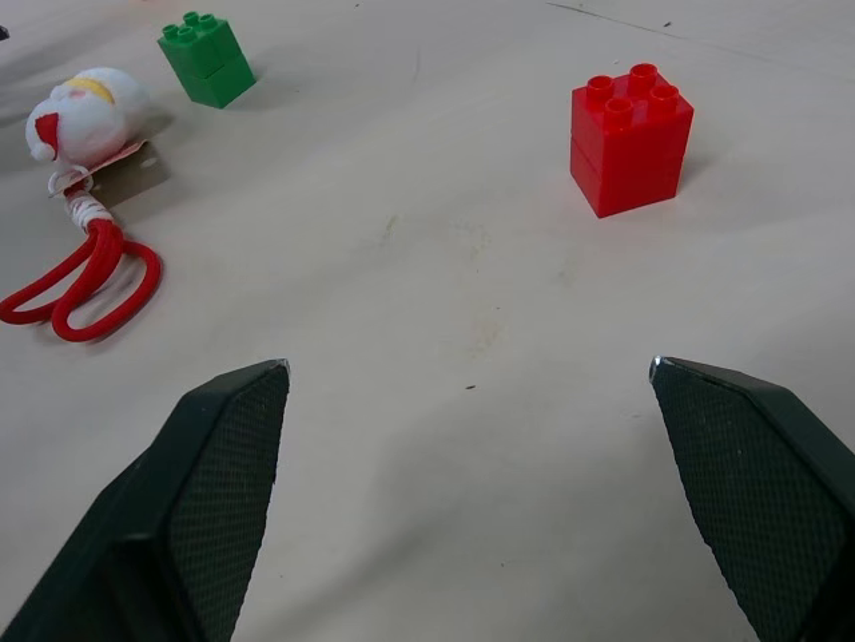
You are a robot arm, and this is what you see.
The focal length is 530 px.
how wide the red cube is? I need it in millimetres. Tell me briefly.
42 millimeters or so.

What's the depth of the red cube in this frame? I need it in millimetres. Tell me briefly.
Roughly 169 millimeters from the viewpoint.

